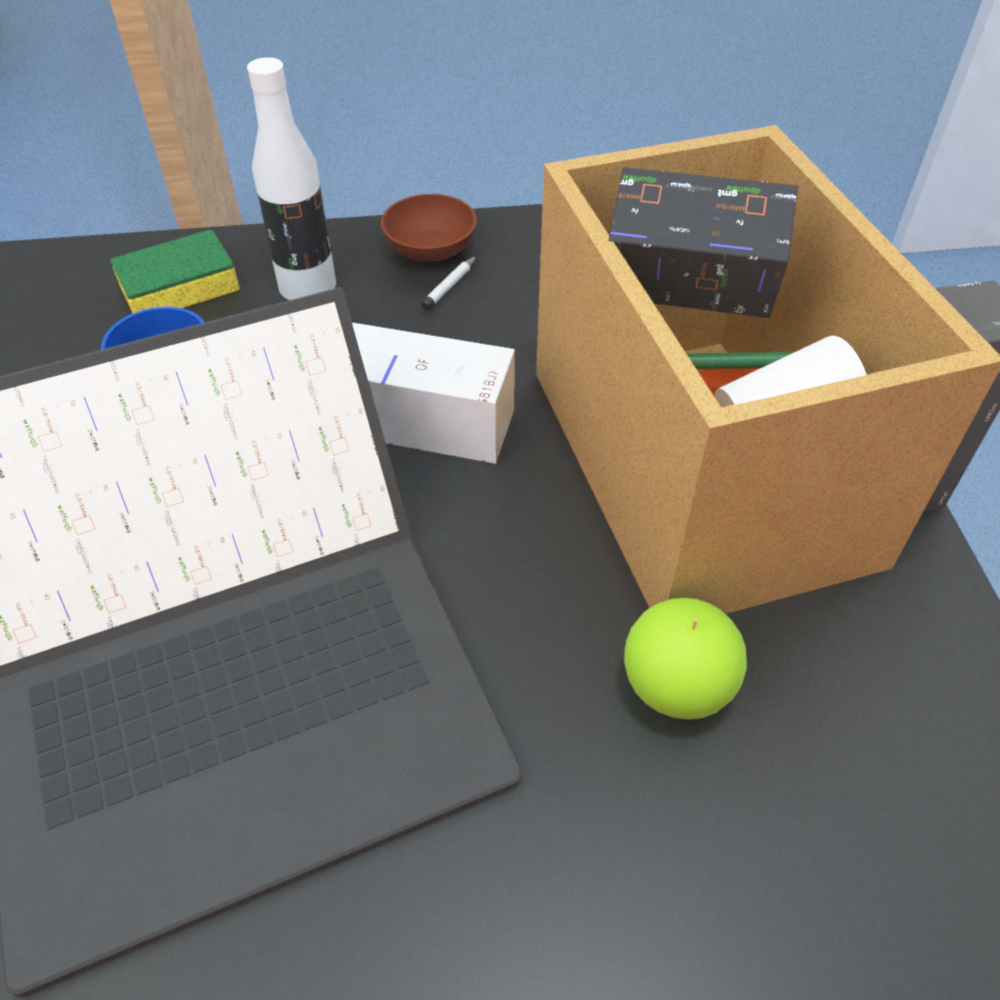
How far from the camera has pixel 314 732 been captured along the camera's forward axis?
2.124 ft

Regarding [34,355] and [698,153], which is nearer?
[698,153]

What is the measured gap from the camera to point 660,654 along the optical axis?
62.1 centimetres

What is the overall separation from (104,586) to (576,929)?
0.405 m

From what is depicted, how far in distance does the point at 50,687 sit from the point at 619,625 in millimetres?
416

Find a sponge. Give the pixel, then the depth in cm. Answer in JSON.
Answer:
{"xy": [176, 273], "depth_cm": 94.5}

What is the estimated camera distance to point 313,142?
2.603 meters

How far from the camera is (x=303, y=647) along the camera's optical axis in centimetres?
69.1

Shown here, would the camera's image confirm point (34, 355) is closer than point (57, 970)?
No

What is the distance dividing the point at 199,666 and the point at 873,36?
3.174 metres

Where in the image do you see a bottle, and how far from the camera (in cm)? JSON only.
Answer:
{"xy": [288, 189], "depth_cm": 87.1}

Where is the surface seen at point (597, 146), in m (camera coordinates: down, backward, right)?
(-0.974, -2.587, 0.269)

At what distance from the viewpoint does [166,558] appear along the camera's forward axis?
0.694 metres

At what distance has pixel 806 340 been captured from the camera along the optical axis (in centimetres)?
77.1

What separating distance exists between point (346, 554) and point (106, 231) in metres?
1.941

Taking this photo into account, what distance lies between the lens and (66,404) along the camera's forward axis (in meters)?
0.647

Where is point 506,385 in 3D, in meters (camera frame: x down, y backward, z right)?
(-0.098, -0.803, 0.006)

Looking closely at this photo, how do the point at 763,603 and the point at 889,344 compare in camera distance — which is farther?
the point at 763,603

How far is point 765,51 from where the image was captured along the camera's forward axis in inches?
116.21
